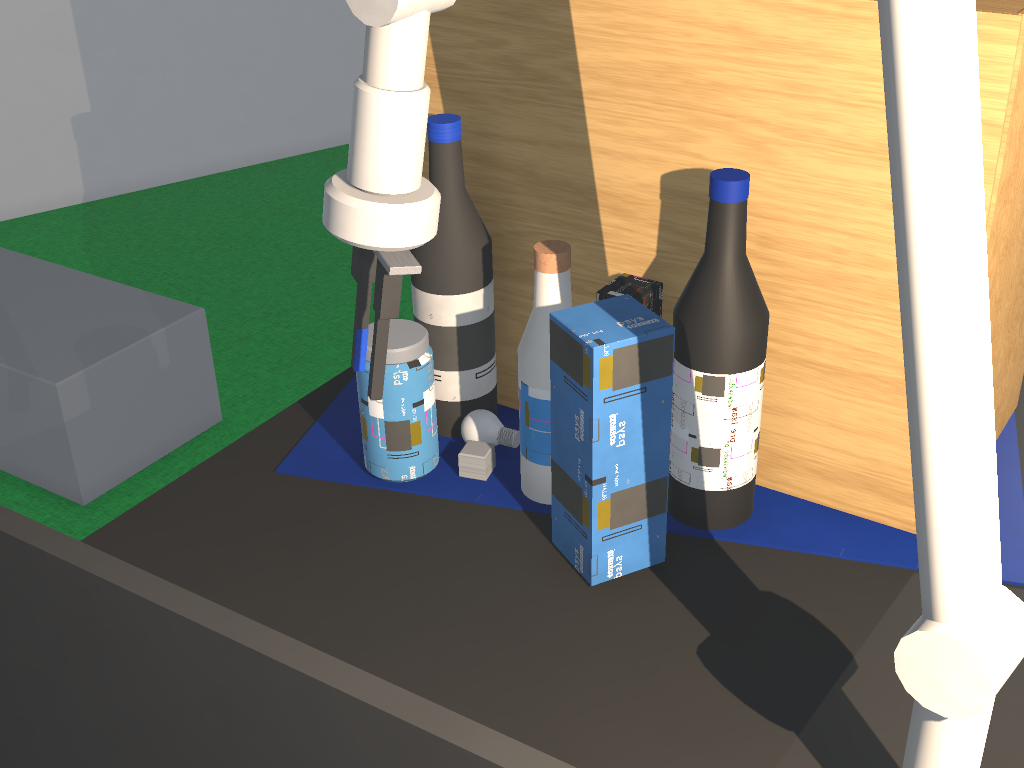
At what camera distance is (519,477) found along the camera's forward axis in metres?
1.131

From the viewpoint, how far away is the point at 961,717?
2.193ft

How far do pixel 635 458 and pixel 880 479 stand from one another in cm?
23.1

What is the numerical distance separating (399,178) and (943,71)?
15.95 inches

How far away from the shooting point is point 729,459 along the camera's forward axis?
102.0cm

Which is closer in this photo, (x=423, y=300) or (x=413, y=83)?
(x=413, y=83)

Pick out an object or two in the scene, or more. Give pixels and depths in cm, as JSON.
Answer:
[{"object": "bulb", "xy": [488, 429], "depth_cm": 115.2}, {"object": "jar", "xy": [401, 408], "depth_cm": 108.5}]

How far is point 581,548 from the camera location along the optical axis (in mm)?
991

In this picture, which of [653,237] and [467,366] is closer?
[653,237]

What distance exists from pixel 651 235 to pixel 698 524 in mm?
248

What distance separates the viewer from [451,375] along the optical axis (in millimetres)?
1161

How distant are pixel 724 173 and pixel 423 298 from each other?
0.318 meters

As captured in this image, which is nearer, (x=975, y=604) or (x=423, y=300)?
(x=975, y=604)

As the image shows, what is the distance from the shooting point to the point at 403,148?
0.846 metres

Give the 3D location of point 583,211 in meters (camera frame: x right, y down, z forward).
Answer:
(0.063, -0.151, 1.092)

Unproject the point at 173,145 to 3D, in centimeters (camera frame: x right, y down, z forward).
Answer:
(-113.6, -80.0, 418.6)

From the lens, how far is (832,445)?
1.051m

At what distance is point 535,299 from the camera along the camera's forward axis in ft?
3.353
